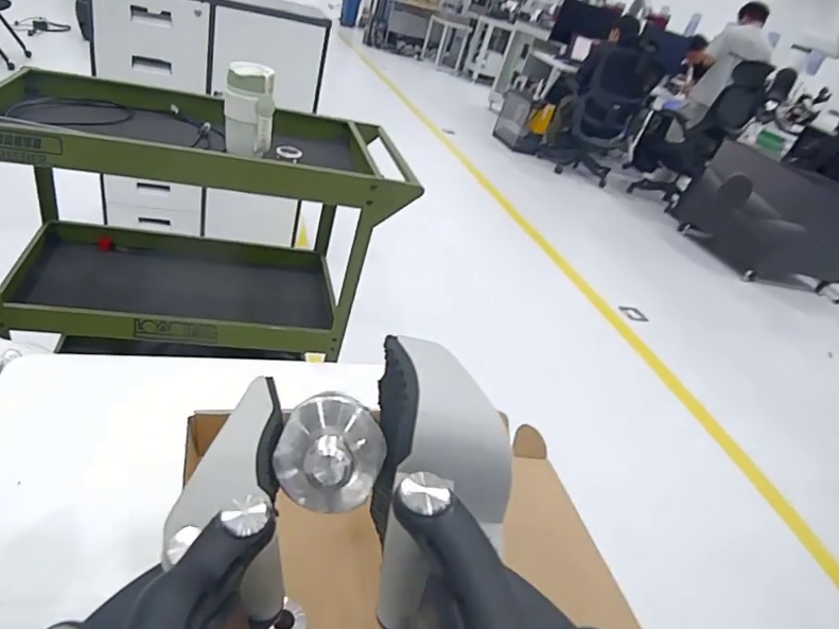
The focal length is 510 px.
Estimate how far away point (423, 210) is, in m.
2.765
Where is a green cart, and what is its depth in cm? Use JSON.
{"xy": [123, 291], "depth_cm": 105.3}
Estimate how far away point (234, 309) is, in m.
1.083
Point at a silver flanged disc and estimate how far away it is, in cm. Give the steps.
Position in the image: (345, 431)
Edges: (306, 508), (353, 399)
Apparent span = √((353 - 306)² + (508 - 399)²) = 119 px
Physical span ≈ 2.6 cm
Distance from the camera = focal length × physical span / apparent span = 510 × 2.6 / 119 = 11.1 cm
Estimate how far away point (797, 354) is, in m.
2.531
